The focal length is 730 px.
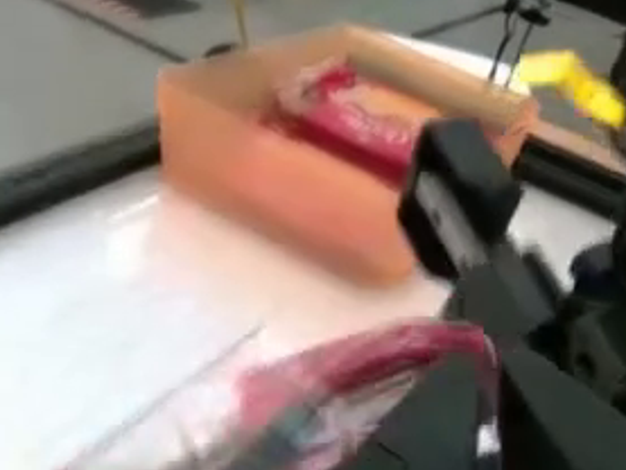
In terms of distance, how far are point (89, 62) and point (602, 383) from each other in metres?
2.87

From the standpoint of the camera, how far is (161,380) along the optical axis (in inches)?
13.31

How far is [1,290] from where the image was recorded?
1.212ft

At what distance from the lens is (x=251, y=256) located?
1.424 feet

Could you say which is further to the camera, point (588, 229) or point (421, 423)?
point (588, 229)

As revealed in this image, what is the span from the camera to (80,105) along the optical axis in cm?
253.4

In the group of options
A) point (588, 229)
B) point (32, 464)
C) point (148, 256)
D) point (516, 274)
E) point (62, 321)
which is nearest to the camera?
point (516, 274)

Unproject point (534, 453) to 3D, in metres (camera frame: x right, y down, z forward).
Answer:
(0.024, 0.024, 0.077)

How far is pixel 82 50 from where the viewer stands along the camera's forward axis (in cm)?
292.2

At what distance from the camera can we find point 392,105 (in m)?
0.60

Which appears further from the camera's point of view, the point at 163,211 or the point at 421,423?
the point at 163,211

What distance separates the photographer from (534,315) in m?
0.21

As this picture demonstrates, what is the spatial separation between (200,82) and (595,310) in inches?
13.68

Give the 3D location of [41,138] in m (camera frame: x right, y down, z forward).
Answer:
(-0.783, -0.280, 2.290)

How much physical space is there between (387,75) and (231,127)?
0.24 meters

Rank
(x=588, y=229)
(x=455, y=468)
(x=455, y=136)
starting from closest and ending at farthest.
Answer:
(x=455, y=468), (x=455, y=136), (x=588, y=229)

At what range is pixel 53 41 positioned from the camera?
2.93 m

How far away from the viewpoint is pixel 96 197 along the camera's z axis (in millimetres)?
453

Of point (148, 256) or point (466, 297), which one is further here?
point (148, 256)

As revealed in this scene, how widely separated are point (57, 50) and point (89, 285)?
271.4 cm

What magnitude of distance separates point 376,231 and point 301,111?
7.45 inches

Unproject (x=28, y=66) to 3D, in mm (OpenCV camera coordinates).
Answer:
(-966, -578, 2701)

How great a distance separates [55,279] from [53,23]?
296.7 centimetres
